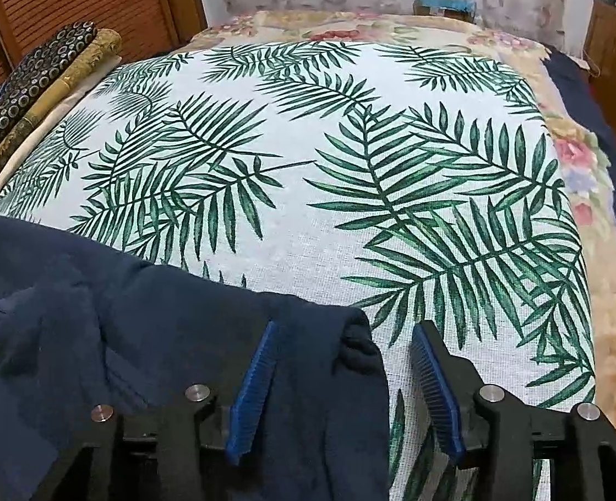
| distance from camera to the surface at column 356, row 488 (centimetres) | 9.4 |
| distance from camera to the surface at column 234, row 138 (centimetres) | 23.0 |
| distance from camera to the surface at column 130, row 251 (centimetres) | 18.6 |
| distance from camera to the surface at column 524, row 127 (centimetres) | 19.7 |
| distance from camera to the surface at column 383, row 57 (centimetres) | 27.0 |
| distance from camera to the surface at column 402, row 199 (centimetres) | 17.7 |
